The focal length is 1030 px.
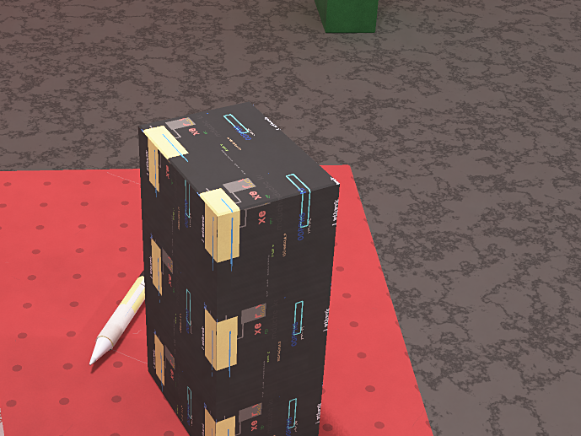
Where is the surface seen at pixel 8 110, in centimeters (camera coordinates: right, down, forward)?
(-74.3, -28.5, 269.7)

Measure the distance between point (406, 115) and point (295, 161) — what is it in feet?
7.582

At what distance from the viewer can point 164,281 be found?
0.541 meters

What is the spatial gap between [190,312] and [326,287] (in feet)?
0.227

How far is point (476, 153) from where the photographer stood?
2.616 meters

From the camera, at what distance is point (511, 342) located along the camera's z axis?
200.5cm

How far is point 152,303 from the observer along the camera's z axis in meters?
0.568

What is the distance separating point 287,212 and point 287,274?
0.036m

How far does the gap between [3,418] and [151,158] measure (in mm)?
178

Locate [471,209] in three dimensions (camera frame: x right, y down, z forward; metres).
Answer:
(0.422, -0.020, 2.397)

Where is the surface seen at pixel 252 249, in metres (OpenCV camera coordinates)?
(-0.017, 0.014, 0.473)

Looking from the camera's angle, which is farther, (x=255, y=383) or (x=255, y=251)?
(x=255, y=383)

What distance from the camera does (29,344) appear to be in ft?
2.046

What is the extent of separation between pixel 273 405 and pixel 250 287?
84mm

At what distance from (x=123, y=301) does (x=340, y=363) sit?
0.464 feet

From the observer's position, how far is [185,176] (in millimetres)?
478

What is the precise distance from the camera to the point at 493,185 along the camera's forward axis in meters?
2.489

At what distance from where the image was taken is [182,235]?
498 millimetres

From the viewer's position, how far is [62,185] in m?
0.775
